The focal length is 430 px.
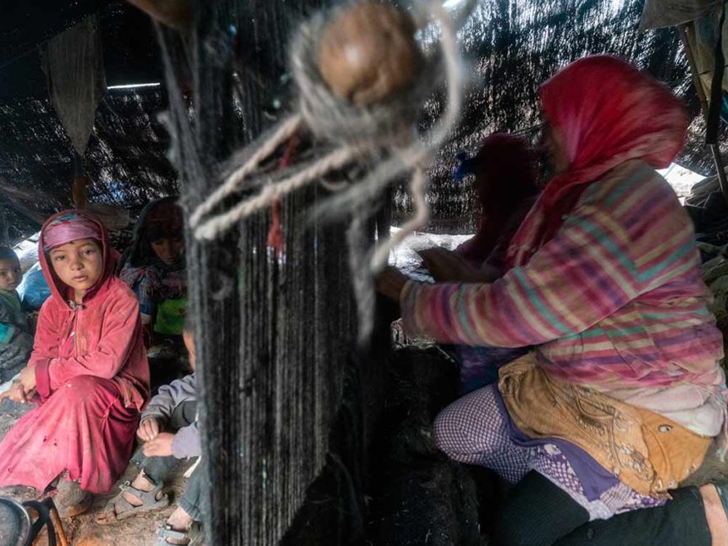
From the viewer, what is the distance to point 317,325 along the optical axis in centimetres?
104

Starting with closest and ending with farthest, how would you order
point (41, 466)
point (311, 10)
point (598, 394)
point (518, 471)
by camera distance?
point (311, 10) < point (598, 394) < point (518, 471) < point (41, 466)

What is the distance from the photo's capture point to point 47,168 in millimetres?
5339

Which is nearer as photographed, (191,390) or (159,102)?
(191,390)

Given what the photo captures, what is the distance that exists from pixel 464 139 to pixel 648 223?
14.9ft

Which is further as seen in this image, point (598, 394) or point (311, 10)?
point (598, 394)

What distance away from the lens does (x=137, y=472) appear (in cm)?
244

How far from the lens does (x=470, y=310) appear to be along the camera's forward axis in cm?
131

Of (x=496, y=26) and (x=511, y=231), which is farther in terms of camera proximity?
(x=496, y=26)

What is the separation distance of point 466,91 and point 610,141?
3765mm

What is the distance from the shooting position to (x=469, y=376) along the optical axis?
7.23ft

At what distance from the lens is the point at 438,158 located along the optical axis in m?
5.67

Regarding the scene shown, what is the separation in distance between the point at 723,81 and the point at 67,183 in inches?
289

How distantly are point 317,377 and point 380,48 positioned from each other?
32.3 inches

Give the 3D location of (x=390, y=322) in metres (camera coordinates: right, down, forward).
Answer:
(0.13, 0.23, 2.04)

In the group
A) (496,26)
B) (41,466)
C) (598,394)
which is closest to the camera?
(598,394)

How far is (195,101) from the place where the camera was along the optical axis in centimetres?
55

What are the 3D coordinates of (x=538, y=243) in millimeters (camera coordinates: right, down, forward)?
(601, -102, 1449)

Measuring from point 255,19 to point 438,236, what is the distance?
8571mm

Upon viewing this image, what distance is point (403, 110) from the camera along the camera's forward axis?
0.53 meters

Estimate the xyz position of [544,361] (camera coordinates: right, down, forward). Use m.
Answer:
(0.68, 0.33, 1.57)

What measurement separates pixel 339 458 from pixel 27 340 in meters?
3.86

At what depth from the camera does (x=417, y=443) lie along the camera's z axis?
1.85 m
